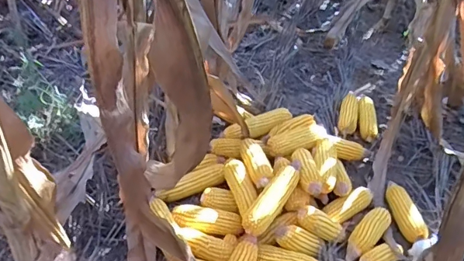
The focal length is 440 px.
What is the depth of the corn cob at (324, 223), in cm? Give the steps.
Edges: (297, 210), (343, 236)
True size ≈ 11.8 cm
Apparent size = √((343 − 297)² + (236 − 210)²) = 53 px
Distance from the camera = focal length × true size ÷ apparent size = 440 × 11.8 ÷ 53 = 98.0 cm
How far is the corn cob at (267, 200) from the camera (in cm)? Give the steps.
Edges: (296, 166), (247, 234)
True size ≈ 18.9 cm
Apparent size = √((296 − 247)² + (234 − 166)²) = 84 px
Distance from the camera = focal length × true size ÷ apparent size = 440 × 18.9 ÷ 84 = 99.0 cm
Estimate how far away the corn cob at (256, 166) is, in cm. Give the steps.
Edges: (244, 139), (266, 184)
True size ≈ 12.3 cm
Apparent size = √((266 − 244)² + (184 − 139)²) = 50 px
Distance from the camera = focal length × true size ÷ apparent size = 440 × 12.3 ÷ 50 = 108.2 cm
